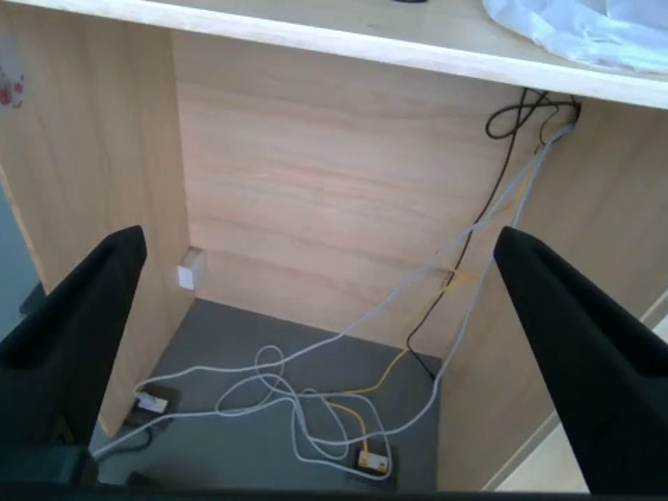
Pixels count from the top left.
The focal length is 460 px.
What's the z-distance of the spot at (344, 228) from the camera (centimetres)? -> Depth: 114.5 cm.
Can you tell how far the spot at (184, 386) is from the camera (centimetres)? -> Roughly 120.2 cm.
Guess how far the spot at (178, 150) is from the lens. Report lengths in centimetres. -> It's 105.9 cm away.
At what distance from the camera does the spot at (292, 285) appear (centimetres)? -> About 130.3 cm from the camera.
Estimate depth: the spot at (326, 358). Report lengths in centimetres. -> Maybe 130.9 cm.
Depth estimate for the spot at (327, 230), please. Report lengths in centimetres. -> 115.9 cm or so.
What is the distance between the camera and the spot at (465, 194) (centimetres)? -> Around 103.0 cm.
